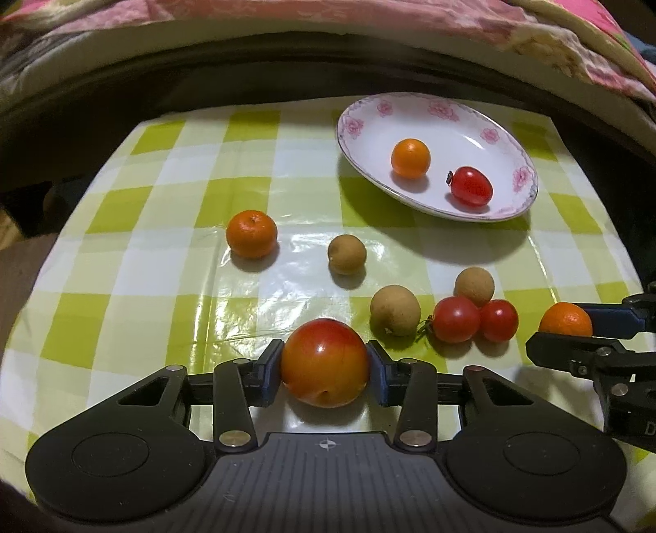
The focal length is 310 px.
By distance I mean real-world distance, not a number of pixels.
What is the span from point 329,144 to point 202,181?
120 mm

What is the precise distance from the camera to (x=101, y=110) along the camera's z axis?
0.291 meters

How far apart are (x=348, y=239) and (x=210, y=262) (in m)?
0.092

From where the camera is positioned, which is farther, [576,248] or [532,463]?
[576,248]

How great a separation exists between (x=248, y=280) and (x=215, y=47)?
28.4cm

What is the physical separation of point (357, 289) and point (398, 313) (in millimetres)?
36

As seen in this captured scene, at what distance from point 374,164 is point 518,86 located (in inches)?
9.43

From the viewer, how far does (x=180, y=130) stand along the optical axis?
28.1 centimetres

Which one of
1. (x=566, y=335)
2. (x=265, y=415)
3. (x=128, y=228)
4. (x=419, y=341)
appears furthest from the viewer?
(x=128, y=228)

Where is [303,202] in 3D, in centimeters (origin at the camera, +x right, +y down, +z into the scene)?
(-1.8, -5.7, 22.7)

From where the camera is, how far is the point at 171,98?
295 mm

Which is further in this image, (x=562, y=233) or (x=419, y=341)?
(x=562, y=233)

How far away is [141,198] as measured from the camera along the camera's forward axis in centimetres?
22.5

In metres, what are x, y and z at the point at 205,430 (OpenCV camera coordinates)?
(-0.064, 0.080, 0.137)

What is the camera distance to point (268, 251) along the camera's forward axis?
0.195 meters

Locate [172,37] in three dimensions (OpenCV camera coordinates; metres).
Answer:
(-0.179, -0.277, 0.237)

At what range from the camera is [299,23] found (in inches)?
9.22

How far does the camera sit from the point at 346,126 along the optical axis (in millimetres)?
238

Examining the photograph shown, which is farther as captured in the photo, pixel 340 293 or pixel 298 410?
pixel 340 293

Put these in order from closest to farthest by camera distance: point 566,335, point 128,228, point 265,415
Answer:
1. point 566,335
2. point 265,415
3. point 128,228

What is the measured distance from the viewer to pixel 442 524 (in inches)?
1.44

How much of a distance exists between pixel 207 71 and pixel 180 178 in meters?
0.150

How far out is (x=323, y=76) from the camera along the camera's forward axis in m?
0.282
